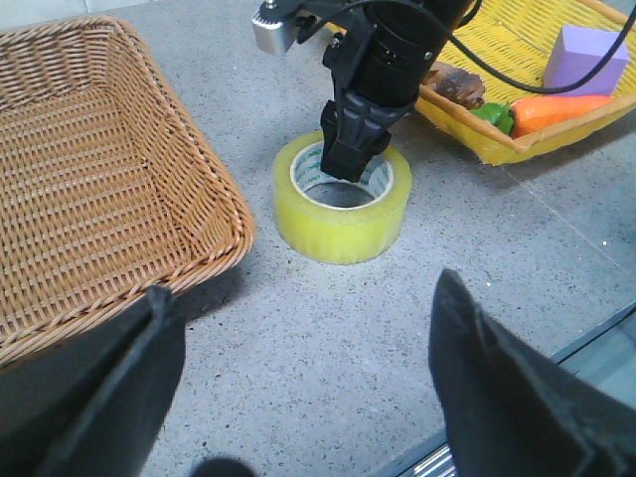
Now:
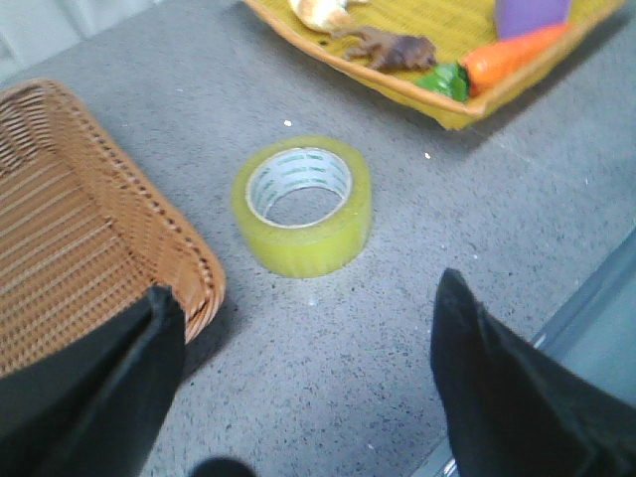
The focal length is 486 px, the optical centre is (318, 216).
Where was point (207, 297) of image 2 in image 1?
[236, 243]
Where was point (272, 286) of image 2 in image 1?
[288, 261]
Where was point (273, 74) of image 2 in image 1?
[327, 76]
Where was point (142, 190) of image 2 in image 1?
[190, 136]
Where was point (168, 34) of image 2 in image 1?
[235, 17]
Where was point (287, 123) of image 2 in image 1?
hidden
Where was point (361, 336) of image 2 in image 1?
[364, 327]
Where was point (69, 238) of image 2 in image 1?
[101, 168]
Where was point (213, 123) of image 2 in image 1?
[260, 104]
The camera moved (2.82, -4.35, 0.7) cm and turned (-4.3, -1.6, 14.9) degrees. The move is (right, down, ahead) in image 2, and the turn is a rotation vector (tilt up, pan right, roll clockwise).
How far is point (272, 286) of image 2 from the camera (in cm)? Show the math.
Match in image 1: (288, 261)
Lens distortion: small
Without the rotation = (288, 261) rotated by (4.3, 1.6, -14.9) degrees = (309, 229)
Parallax in y = 229 − 286 = -57 px
Pixels from centre = 229 − 216 = 13 px
Depth = (focal length × move down − pixels from centre × move ahead) ÷ parallax = (486 × (-4.35) − 13 × 0.7) ÷ (-57) = (-2114.1 − 9.1) ÷ (-57) = -2123.2 ÷ (-57) = 37.2 cm
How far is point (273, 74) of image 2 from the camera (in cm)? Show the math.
Match in image 1: (327, 76)
Lens distortion: small
Without the rotation = (327, 76) rotated by (4.3, 1.6, -14.9) degrees = (299, 37)
Parallax in y = 37 − 74 = -37 px
Pixels from centre = 37 − 216 = -179 px
Depth = (focal length × move down − pixels from centre × move ahead) ÷ parallax = (486 × (-4.35) − (-179) × 0.7) ÷ (-37) = (-2114.1 − (-125.3)) ÷ (-37) = -1988.8 ÷ (-37) = 53.8 cm
